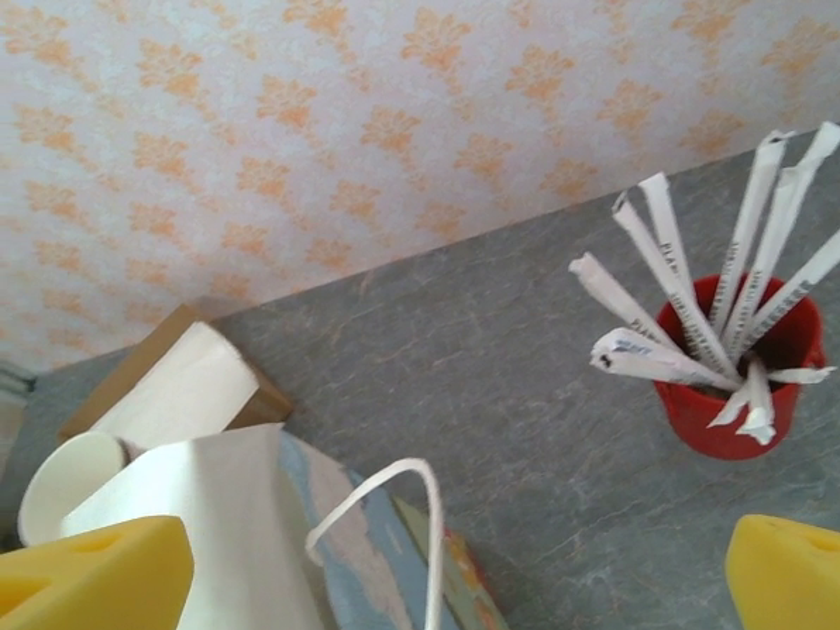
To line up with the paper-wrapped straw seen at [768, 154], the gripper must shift right.
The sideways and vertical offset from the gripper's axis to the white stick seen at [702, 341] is 15.9 cm to the right and 8.8 cm down.
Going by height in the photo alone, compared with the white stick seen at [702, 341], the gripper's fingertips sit lower.
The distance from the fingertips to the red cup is 36.1 cm.
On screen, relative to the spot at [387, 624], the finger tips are higher.
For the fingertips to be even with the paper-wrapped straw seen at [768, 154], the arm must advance 25.9 cm.
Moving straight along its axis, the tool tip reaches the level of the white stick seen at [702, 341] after 24.9 cm.
